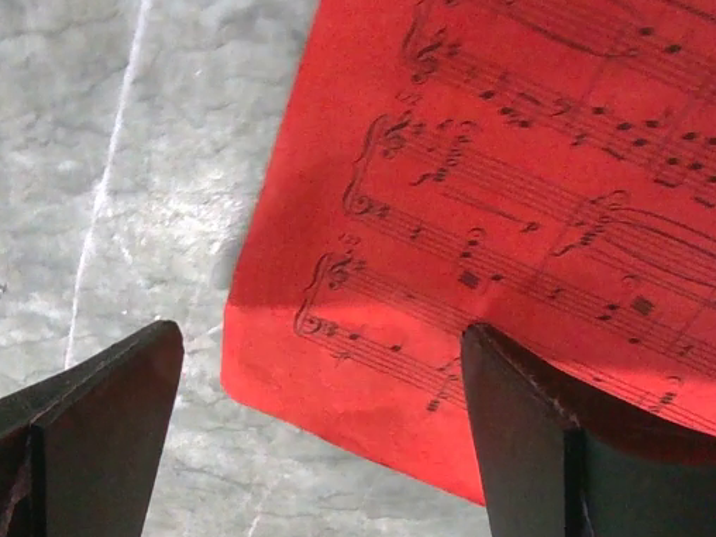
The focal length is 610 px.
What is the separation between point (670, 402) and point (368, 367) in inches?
2.95

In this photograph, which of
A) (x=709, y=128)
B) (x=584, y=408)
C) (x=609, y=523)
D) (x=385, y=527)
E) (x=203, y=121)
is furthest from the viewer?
(x=385, y=527)

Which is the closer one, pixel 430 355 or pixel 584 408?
pixel 584 408

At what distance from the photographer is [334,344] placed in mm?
164

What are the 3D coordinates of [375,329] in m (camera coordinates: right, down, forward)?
(0.004, 0.016, 0.159)

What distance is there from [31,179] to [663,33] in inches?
6.07

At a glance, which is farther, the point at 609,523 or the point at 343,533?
the point at 343,533

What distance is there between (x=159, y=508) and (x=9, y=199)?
117mm

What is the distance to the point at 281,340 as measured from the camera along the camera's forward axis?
0.17 metres

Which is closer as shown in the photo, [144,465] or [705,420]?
[144,465]

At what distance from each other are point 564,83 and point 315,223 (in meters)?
0.06

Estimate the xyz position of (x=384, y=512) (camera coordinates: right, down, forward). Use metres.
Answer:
(0.008, 0.075, 0.191)

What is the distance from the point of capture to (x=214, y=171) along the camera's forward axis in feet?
0.49

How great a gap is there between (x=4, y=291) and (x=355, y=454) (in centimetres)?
11.7

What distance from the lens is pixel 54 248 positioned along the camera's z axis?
0.560ft

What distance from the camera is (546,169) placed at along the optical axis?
132mm

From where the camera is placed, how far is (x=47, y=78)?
0.15m

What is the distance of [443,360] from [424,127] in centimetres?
6.0

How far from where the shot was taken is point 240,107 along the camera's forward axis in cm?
14.0

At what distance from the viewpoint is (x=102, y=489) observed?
102 mm

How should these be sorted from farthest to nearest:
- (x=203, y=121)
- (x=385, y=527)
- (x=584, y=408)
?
(x=385, y=527), (x=203, y=121), (x=584, y=408)

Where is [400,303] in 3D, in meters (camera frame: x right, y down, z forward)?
(0.011, 0.009, 0.154)

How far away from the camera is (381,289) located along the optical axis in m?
0.15
